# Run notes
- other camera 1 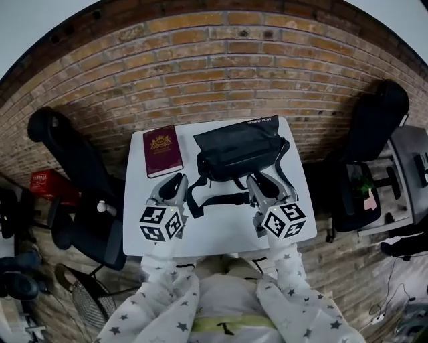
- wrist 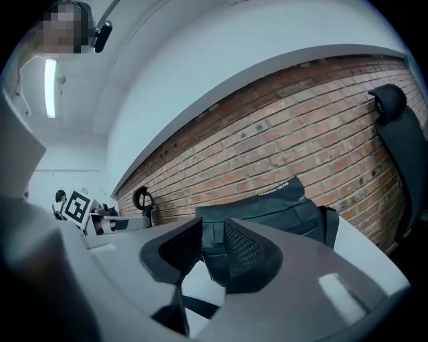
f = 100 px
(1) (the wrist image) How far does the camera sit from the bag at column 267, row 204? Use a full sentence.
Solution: The camera is separated from the bag at column 267, row 204 by 21.6 cm.
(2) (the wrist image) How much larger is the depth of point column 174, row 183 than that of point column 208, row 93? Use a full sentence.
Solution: Behind point column 208, row 93, at a greater camera distance, sits point column 174, row 183, by 29.8 cm.
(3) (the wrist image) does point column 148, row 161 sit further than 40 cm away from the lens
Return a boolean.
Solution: True
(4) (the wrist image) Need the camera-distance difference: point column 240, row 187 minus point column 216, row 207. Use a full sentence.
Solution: Along the optical axis, point column 240, row 187 lies beyond point column 216, row 207 by 19.8 cm.
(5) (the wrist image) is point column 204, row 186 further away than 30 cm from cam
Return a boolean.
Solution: True
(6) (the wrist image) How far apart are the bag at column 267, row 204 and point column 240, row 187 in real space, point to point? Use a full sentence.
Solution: A straight line from the bag at column 267, row 204 to point column 240, row 187 would be 26.0 cm long.
